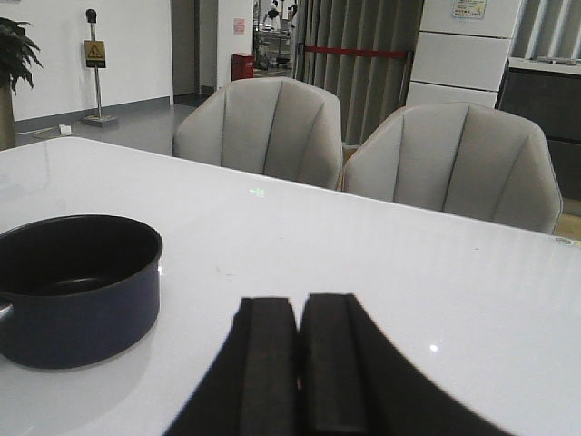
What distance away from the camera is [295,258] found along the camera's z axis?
0.653 metres

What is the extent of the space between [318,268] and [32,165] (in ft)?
2.151

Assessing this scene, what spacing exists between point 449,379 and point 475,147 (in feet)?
2.580

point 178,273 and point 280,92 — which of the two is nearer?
point 178,273

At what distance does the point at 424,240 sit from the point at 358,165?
1.327ft

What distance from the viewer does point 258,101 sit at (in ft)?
4.237

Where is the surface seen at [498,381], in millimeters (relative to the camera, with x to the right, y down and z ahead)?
(212, 174, 454)

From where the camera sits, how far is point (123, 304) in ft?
1.360

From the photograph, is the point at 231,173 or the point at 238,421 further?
the point at 231,173

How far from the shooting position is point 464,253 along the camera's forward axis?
712mm

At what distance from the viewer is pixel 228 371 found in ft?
0.274

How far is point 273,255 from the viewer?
656 mm

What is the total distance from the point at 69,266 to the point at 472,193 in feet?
3.013

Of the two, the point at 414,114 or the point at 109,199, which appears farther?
the point at 414,114

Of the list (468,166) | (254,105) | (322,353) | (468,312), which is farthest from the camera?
(254,105)

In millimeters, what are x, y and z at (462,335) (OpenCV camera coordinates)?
(201, 147, 518)

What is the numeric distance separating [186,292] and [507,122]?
0.904 meters

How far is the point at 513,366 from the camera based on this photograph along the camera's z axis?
477 mm

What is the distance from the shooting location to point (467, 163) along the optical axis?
1114 millimetres

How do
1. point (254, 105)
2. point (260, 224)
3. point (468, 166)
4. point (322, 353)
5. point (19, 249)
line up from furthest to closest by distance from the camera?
1. point (254, 105)
2. point (468, 166)
3. point (260, 224)
4. point (19, 249)
5. point (322, 353)

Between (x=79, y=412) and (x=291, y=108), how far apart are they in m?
1.011

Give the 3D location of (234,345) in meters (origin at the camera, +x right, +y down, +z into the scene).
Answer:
(-0.011, 0.029, 0.094)

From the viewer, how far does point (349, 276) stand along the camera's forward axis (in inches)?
24.37
